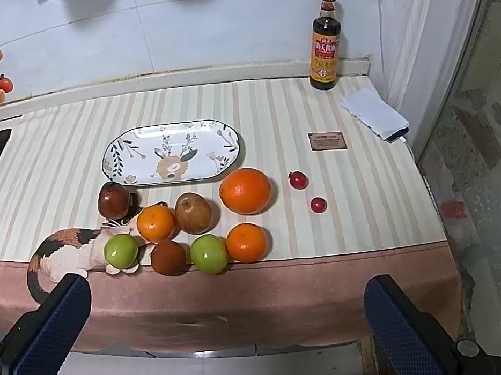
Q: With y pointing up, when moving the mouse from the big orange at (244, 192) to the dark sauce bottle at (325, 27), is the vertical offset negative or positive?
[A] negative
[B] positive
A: [B] positive
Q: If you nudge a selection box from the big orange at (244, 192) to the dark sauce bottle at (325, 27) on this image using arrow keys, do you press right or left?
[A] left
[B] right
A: [B] right
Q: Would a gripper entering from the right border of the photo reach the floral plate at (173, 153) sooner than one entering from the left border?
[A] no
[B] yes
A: [A] no
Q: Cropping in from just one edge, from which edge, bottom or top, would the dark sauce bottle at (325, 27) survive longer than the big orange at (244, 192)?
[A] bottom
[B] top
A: [A] bottom
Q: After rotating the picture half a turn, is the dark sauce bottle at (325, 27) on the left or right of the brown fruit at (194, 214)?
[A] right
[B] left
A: [B] left
